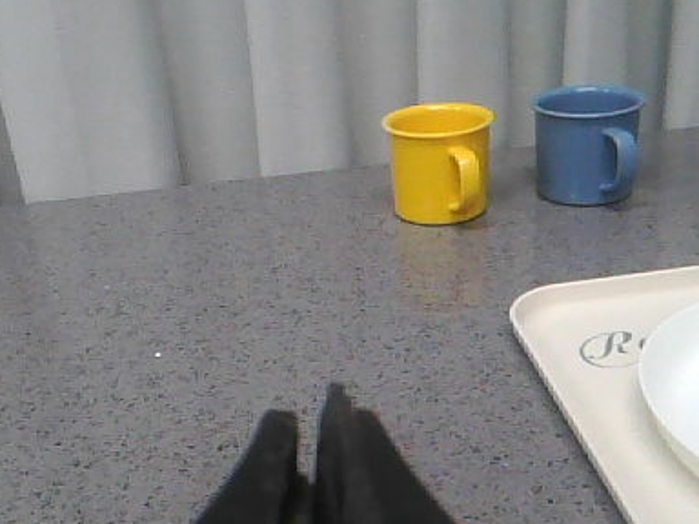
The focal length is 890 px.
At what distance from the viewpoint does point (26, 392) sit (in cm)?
45.7

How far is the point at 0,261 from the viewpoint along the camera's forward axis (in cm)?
62.0

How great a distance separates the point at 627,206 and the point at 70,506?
424 millimetres

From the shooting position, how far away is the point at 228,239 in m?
0.63

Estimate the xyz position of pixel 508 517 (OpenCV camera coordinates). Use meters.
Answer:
(0.061, 0.098, 0.345)

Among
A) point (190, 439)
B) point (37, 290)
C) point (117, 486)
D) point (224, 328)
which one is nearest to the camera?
point (117, 486)

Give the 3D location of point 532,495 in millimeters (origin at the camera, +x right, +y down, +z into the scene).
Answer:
(72, 93, 356)

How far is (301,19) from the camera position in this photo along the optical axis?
692mm

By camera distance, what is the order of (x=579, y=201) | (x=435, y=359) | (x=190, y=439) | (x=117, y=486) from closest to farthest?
(x=117, y=486), (x=190, y=439), (x=435, y=359), (x=579, y=201)

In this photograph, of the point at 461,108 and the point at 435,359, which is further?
the point at 461,108

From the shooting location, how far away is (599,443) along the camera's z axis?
38.0 centimetres

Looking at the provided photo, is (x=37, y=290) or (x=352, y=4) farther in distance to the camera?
(x=352, y=4)

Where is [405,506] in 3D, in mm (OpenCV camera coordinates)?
(5, 24, 88)

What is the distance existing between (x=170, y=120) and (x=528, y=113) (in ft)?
0.98

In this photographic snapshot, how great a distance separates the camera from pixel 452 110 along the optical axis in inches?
25.29

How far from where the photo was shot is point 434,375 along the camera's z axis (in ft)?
1.45

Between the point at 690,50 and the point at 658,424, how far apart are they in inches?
17.94

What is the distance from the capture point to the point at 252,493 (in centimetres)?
9.2

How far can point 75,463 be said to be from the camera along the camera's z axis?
0.40 m

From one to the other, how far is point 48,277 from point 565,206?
35.8 cm

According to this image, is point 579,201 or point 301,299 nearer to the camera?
point 301,299
